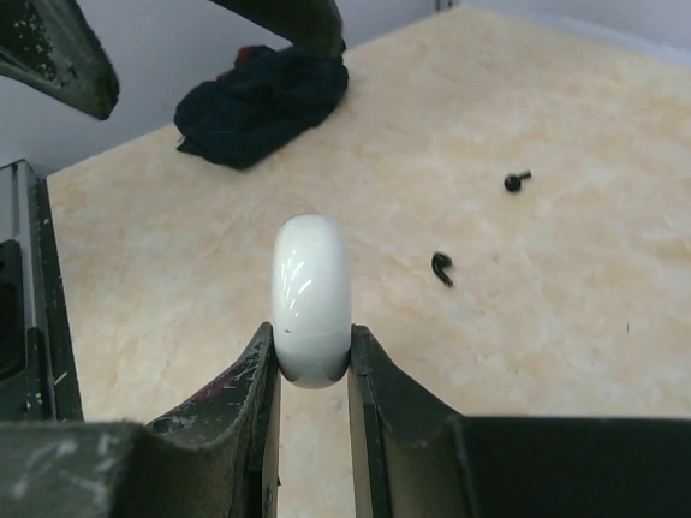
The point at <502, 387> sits 306 millimetres from the camera.
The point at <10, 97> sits 610 millimetres from the camera.
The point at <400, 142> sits 529 millimetres from the camera.
